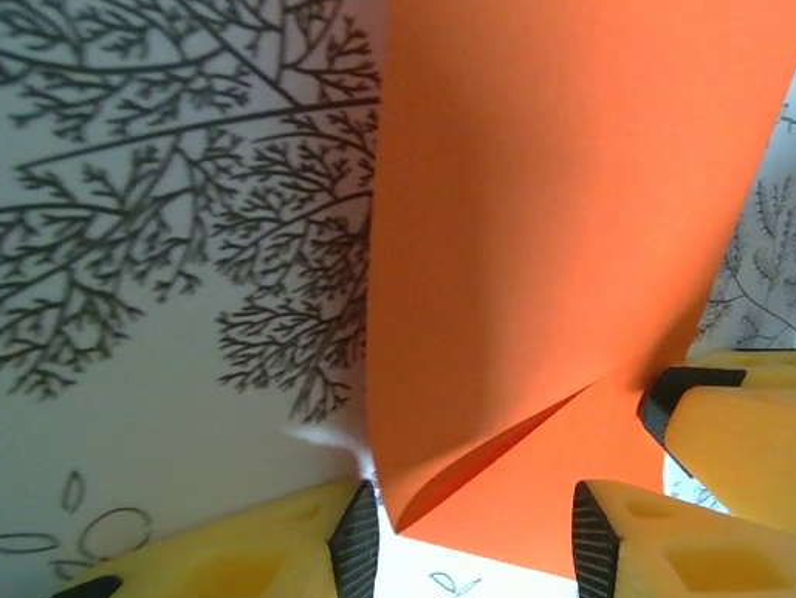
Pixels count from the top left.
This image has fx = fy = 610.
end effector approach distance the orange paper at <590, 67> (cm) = 2.4
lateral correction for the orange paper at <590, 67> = right
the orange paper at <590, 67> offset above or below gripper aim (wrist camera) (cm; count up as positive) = 6.2
